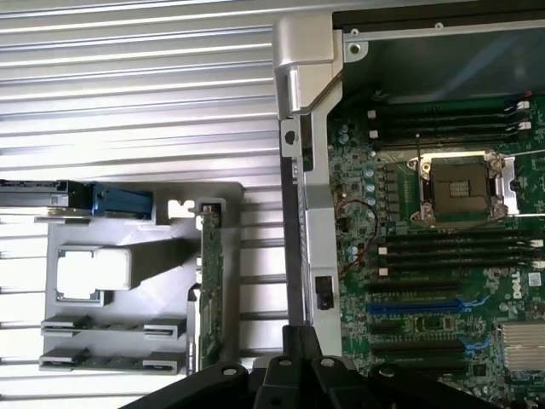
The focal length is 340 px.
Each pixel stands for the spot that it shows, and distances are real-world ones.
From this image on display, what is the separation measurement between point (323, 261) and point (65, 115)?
0.361 meters

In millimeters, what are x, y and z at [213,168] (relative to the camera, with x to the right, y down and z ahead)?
(-66, -45, 377)

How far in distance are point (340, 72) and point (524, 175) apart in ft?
0.852

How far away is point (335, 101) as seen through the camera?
0.709 feet

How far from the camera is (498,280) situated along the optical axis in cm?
33.6

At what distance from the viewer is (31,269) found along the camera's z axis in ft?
1.250

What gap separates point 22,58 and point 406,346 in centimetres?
54.1

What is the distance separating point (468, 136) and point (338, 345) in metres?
0.269

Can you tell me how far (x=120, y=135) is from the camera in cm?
38.5

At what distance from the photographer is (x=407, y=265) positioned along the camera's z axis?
33.9 centimetres

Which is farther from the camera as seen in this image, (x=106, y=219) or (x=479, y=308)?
(x=106, y=219)

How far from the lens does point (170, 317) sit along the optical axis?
36.4 centimetres

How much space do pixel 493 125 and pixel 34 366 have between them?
56.4cm

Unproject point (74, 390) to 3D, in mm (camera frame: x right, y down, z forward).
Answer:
(-222, 205, 373)

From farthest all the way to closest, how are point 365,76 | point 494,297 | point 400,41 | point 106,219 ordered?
point 106,219
point 494,297
point 365,76
point 400,41

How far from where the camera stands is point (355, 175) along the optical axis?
0.348 metres

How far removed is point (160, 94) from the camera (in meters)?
0.384

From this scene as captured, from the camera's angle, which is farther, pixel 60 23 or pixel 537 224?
pixel 60 23

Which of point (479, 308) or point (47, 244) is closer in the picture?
point (479, 308)

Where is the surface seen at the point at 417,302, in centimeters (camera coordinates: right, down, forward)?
(14.8, 9.6, 33.9)

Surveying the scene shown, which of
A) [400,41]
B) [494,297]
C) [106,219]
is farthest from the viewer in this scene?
[106,219]

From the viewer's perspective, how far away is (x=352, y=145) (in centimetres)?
34.9

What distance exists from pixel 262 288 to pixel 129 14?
0.354 metres
